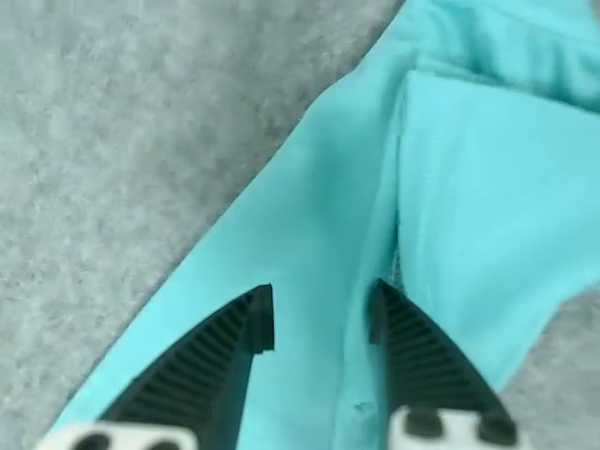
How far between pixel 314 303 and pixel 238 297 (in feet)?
0.172

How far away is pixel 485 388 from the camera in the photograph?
8.0 cm

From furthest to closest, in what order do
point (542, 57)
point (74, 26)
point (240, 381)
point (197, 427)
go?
1. point (74, 26)
2. point (542, 57)
3. point (240, 381)
4. point (197, 427)

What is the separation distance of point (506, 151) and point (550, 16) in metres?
0.043

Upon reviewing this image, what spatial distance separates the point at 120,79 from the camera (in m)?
0.181

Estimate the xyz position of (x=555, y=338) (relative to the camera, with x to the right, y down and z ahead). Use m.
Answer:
(0.095, 0.042, 0.157)

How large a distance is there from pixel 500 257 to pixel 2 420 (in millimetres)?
234

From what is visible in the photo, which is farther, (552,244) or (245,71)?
(245,71)

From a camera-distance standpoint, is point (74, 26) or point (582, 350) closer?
point (582, 350)

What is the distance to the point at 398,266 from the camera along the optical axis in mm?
137

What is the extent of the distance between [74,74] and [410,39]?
14.2cm

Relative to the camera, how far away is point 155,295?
0.602ft

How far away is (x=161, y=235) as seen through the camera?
182 mm

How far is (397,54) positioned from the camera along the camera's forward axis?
0.139m

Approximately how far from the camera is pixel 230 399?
9.1cm

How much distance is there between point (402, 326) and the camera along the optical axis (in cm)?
10.3

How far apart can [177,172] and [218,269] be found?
4.4 centimetres

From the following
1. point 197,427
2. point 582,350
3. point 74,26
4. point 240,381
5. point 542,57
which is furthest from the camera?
point 74,26

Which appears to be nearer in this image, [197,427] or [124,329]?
[197,427]

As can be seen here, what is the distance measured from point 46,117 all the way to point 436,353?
18.7 centimetres

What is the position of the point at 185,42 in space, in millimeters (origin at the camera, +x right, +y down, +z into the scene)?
(-47, -75, 176)

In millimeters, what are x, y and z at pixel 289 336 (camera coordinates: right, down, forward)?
(-4, 45, 171)

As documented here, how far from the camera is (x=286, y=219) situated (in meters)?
0.168
